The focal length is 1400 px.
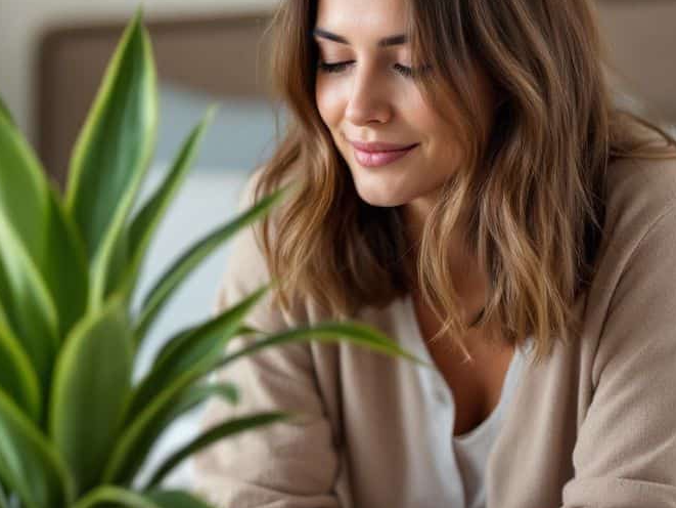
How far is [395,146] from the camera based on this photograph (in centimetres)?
128

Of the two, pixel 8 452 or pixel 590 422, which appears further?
pixel 590 422

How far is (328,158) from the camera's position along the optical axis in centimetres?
138

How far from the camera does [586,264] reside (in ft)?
4.34

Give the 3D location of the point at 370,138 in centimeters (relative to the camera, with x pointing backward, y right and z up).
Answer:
(-127, 3, 10)

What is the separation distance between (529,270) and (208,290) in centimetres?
106

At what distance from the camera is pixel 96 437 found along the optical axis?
0.81 metres

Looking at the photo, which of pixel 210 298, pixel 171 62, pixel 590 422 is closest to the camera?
pixel 590 422

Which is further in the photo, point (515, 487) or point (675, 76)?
point (675, 76)

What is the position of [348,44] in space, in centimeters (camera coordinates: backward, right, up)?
(-129, 1, 19)

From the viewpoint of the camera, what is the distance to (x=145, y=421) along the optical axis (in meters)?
0.82

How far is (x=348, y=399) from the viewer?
1.44m

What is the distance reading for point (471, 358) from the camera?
4.67 ft

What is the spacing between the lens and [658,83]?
8.25 ft

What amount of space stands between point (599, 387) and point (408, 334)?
0.73 feet

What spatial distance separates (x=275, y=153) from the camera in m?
1.46

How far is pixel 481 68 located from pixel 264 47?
1499mm

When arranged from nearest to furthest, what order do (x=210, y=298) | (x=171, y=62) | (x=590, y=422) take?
(x=590, y=422), (x=210, y=298), (x=171, y=62)

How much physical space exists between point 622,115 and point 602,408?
353 millimetres

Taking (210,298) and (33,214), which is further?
(210,298)

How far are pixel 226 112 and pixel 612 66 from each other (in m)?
1.29

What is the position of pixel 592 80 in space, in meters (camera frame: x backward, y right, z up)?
(-1.33, 0.24, 0.17)

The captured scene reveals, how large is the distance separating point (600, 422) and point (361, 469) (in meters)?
0.30
